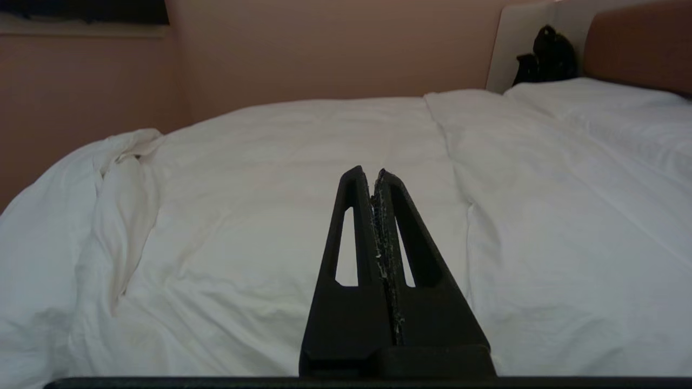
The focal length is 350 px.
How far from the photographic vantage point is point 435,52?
2566mm

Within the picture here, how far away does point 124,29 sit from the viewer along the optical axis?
7.351 feet

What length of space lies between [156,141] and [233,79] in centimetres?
159.1

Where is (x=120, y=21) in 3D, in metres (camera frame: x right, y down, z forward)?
(-1.432, -1.086, 2.159)

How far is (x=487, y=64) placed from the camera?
2575 mm

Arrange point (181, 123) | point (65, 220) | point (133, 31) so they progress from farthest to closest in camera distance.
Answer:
point (181, 123)
point (133, 31)
point (65, 220)

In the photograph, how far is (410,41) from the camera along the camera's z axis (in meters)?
2.544

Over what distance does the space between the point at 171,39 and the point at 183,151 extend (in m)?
1.974

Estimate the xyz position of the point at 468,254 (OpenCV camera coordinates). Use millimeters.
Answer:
(194, 96, 560)

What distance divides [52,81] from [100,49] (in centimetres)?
40.1

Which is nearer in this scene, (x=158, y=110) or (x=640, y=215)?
(x=640, y=215)

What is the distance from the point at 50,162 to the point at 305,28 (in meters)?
1.793

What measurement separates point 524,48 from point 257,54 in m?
1.951

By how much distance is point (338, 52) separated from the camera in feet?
8.591

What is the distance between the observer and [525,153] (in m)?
0.804

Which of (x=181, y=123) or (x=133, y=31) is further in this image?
(x=181, y=123)

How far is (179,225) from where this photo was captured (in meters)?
0.699

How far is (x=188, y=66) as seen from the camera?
2753mm

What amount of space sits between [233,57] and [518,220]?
8.760 ft

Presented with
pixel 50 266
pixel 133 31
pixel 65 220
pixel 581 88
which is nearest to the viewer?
pixel 50 266

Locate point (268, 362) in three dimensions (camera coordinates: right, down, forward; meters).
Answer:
(-0.129, 0.270, 0.558)

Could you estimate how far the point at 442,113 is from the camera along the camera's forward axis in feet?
4.720
